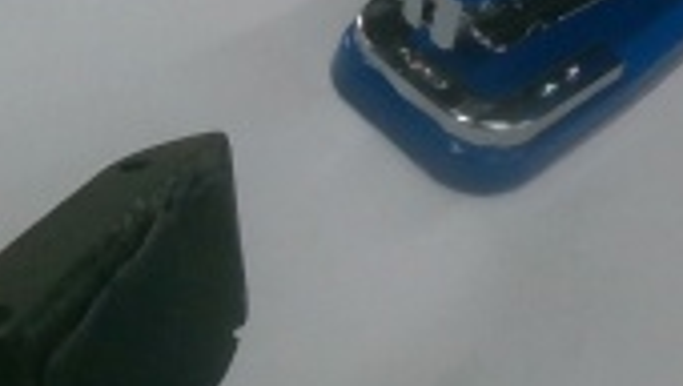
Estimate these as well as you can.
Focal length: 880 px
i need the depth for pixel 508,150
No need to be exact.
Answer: The scene depth at pixel 508,150 is 187 millimetres.
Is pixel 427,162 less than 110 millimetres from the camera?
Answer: no
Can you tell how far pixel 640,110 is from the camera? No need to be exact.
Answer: The camera is separated from pixel 640,110 by 211 millimetres.
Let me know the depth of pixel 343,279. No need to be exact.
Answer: Pixel 343,279 lies at roughly 180 millimetres from the camera.
